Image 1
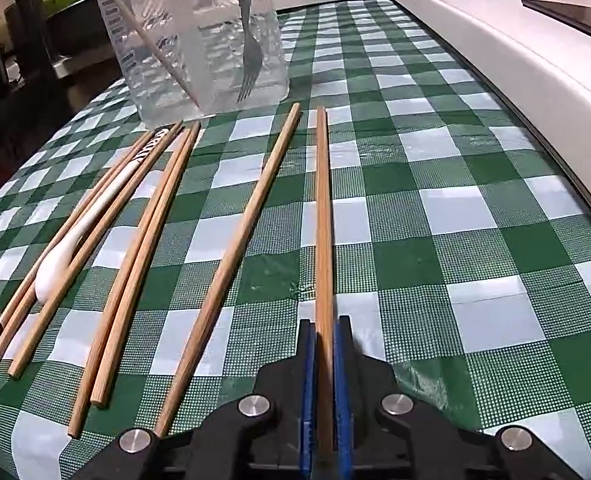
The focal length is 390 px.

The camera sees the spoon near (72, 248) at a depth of 0.198 m.
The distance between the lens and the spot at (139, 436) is 0.068 m.
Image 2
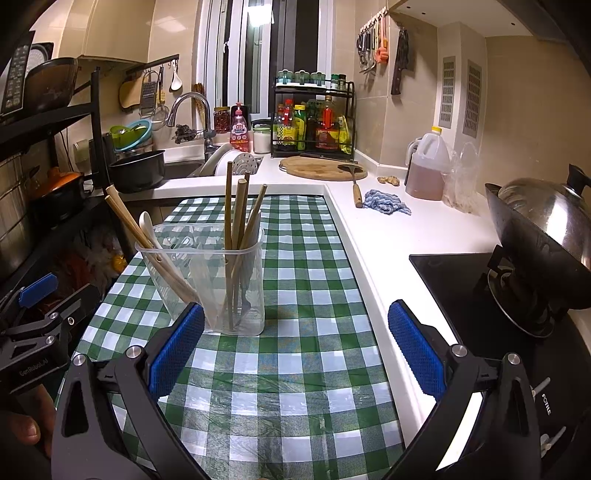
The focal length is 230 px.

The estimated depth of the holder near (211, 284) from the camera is 0.251 m.
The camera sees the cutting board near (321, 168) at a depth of 0.806 m.
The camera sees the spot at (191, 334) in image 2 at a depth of 0.093 m.
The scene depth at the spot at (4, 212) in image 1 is 0.285 m.
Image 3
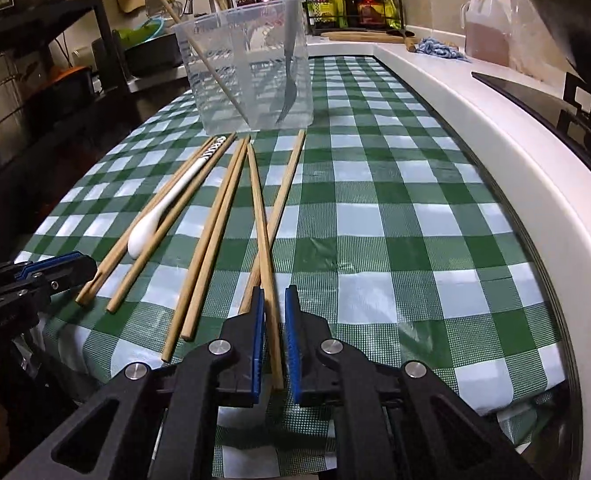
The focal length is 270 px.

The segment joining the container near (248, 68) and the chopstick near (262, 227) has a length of 0.201 m.
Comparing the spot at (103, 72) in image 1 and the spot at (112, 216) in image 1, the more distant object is the spot at (103, 72) in image 1.
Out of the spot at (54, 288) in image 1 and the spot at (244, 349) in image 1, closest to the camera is the spot at (244, 349) in image 1.
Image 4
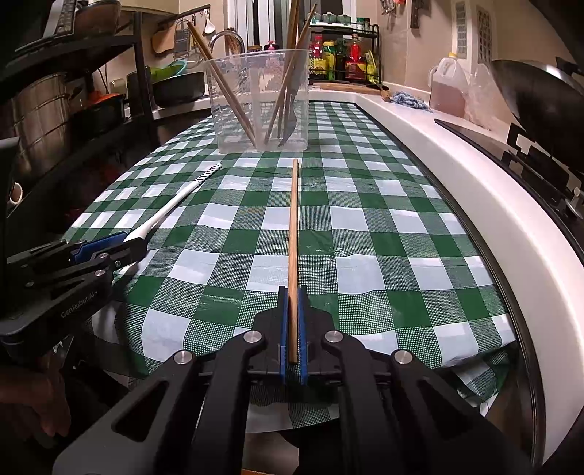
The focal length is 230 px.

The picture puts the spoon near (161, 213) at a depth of 0.199 m.
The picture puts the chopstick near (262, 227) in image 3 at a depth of 0.181 m.
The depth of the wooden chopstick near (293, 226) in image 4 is 0.173 m.
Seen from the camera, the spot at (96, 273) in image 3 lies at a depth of 0.163 m.
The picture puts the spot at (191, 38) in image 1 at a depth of 0.278 m.
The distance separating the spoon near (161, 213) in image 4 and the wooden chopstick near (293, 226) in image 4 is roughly 0.137 m.
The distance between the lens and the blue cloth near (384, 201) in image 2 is 0.545 m.
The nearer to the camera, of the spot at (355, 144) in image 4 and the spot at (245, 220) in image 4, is the spot at (245, 220) in image 4.
